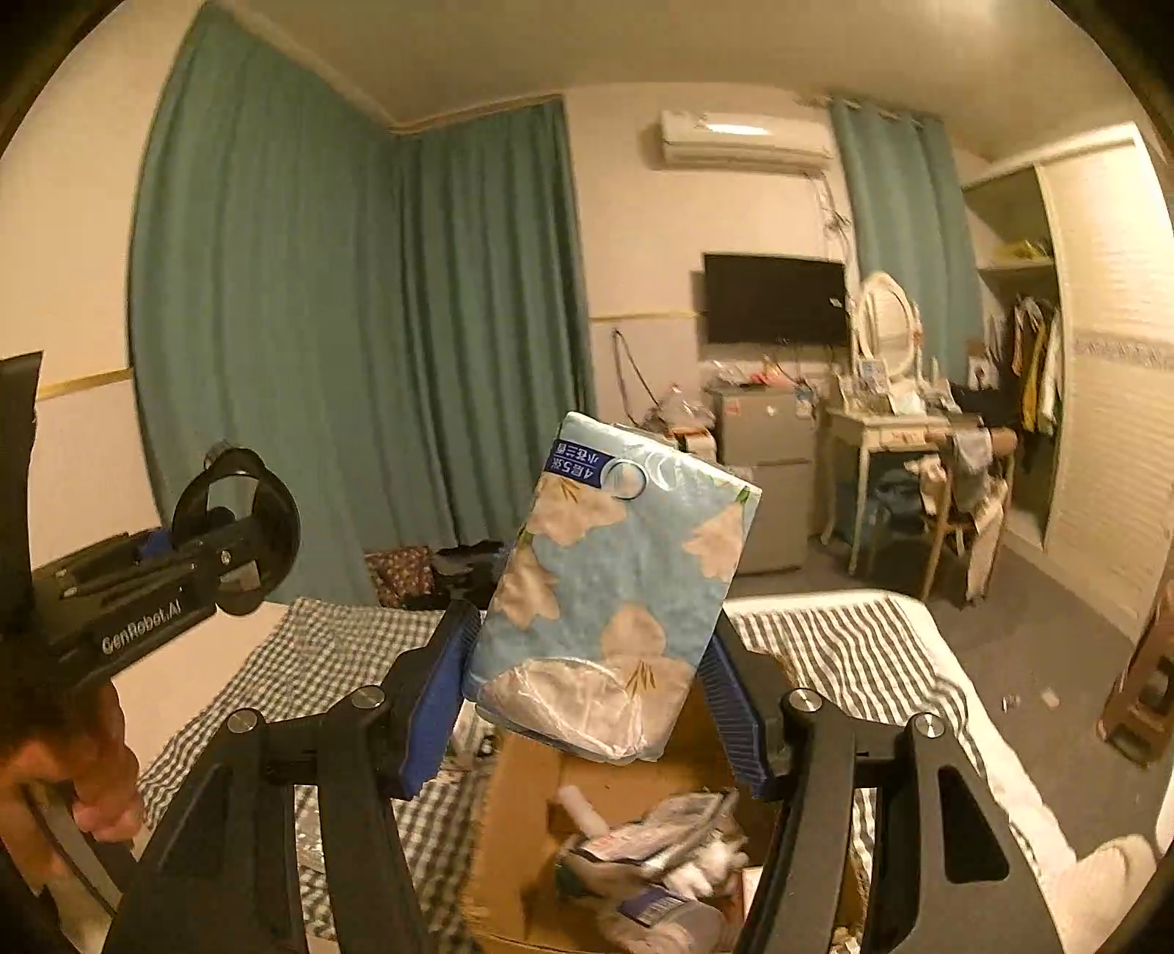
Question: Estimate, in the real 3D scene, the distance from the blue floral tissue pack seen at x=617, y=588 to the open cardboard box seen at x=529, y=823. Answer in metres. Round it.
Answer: 0.32 m

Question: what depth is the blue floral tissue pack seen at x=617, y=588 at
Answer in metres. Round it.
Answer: 0.09 m

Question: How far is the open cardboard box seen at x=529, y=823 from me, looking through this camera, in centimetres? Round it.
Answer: 30 cm

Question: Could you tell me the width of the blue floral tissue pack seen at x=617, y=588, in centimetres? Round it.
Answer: 5 cm

